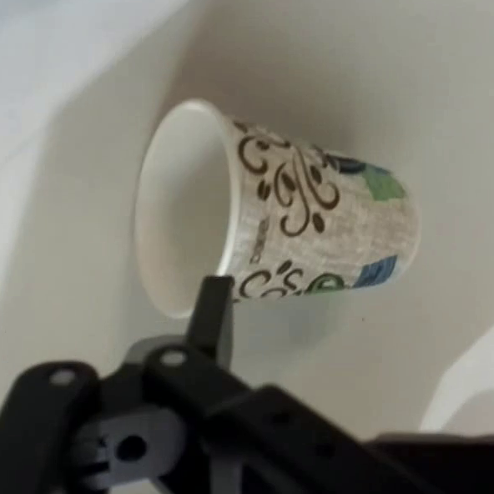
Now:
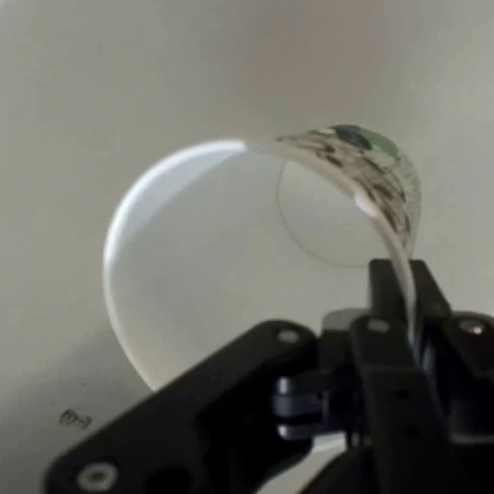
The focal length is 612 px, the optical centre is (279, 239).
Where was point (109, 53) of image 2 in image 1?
[147, 156]
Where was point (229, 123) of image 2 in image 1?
hidden
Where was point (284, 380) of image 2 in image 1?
on the gripper
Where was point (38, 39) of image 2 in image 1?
[83, 168]
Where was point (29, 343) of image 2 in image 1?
hidden
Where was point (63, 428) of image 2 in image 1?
hidden
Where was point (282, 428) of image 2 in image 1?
on the gripper
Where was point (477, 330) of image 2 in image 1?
on the gripper
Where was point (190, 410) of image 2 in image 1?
on the gripper
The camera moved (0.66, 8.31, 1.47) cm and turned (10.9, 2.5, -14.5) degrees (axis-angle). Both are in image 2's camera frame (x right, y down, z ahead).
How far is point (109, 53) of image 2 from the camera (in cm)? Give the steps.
Match in image 1: (147, 156)
Lens distortion: small
With the camera's turn undone = (147, 156) rotated by (-10.9, -2.5, 14.5) degrees = (131, 238)
Shift in y = 238 − 53 = 185 px
Pixels from centre = 238 − 239 = -1 px
Depth = (focal length × move down − pixels from centre × move ahead) ÷ shift = (612 × 8.31 − (-1) × 1.47) ÷ 185 = (5085.72 − (-1.47)) ÷ 185 = 5087.19 ÷ 185 = 27.5 cm
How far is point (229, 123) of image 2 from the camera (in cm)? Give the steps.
Match in image 1: hidden, so can't triangulate
Estimated depth ≈ 30.4 cm
